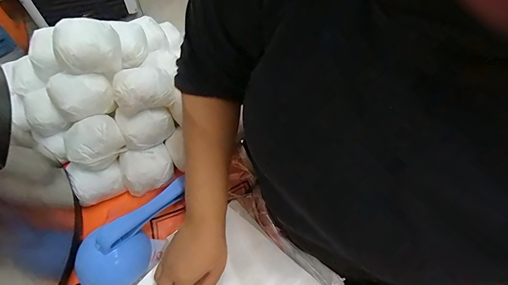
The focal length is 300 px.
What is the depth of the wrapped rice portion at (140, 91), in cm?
45.8
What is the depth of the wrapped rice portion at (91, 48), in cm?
44.0
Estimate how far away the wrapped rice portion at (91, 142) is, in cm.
44.8
